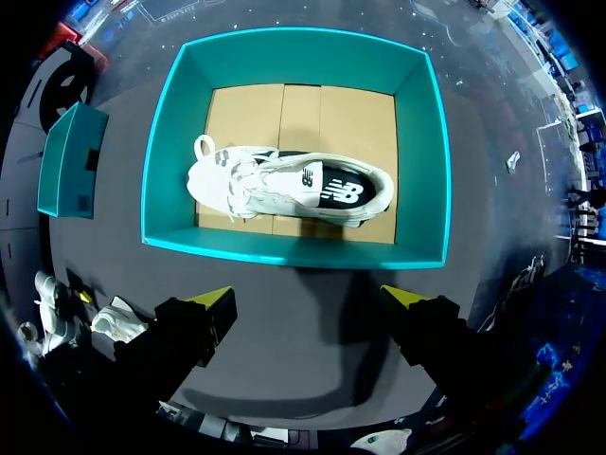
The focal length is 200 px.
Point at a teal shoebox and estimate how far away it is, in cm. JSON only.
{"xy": [287, 54], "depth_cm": 23.1}
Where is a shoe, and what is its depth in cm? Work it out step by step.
Pixel: (244, 182)
Opposite edges: (286, 215), (295, 152)
Size in the image = sqrt((295 - 286)**2 + (215 - 152)**2) = 64 px
Actual size ~ 7.4 cm
Depth = focal length * actual size / size in the image = 200 * 7.4 / 64 = 23.1 cm
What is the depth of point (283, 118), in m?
0.316
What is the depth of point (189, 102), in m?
0.245
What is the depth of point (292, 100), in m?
0.314
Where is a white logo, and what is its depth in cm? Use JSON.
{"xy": [346, 193], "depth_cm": 27.4}
